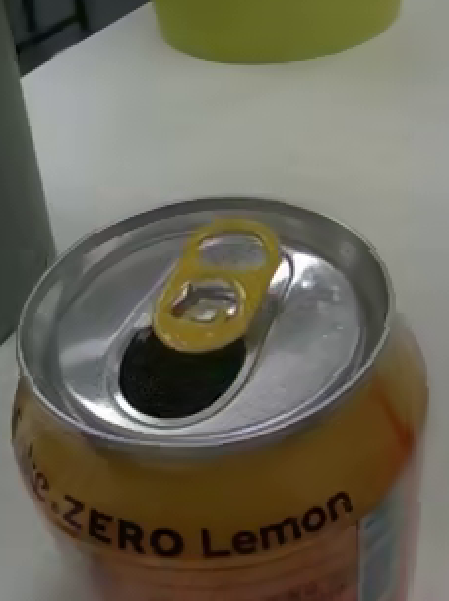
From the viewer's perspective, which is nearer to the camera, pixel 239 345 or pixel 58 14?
pixel 239 345

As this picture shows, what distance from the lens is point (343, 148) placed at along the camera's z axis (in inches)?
15.33

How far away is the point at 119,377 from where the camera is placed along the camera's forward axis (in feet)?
0.36

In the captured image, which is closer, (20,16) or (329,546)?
(329,546)

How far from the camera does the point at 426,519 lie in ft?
0.73

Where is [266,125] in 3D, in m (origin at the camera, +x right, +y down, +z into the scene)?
(0.022, -0.091, 0.416)

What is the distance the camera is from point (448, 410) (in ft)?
0.83

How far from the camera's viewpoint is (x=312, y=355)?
10.7 cm

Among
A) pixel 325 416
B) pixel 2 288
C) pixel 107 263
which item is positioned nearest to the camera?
pixel 325 416

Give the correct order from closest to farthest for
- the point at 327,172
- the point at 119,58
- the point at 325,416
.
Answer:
the point at 325,416 < the point at 327,172 < the point at 119,58

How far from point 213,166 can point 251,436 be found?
30.5cm

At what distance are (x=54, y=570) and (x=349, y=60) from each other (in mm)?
348

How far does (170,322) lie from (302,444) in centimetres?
2.8

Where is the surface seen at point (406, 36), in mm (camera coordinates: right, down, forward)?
(110, -159, 482)

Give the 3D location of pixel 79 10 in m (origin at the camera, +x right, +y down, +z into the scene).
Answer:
(-0.478, -0.952, 2.685)

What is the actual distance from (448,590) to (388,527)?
108mm

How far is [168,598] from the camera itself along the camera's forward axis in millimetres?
108

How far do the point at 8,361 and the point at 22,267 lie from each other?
0.04 metres

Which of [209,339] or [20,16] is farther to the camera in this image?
[20,16]

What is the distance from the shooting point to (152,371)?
10.9 centimetres

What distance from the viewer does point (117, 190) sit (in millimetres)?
384

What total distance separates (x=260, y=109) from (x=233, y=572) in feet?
1.17

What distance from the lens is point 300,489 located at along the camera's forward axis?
0.10 meters
